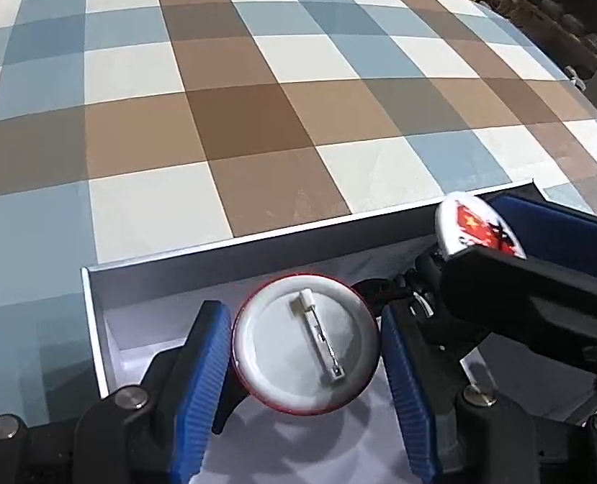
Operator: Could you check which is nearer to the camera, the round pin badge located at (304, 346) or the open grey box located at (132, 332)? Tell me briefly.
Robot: The round pin badge is nearer.
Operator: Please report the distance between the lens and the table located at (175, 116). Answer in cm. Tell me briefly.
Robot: 24.4cm from the camera.
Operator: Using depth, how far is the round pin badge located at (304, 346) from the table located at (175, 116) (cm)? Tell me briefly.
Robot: Estimated: 17.6cm.
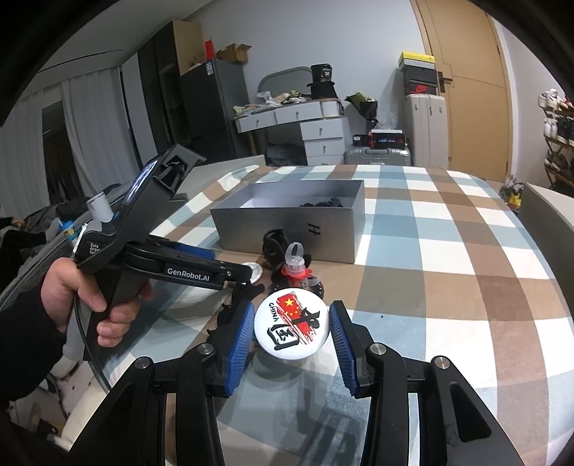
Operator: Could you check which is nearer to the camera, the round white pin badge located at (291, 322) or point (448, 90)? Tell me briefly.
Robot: The round white pin badge located at (291, 322) is nearer.
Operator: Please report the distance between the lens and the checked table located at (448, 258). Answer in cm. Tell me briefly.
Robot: 20.5cm from the camera.
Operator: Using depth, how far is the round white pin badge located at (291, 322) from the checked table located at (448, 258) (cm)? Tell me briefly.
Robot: Estimated: 20.1cm.
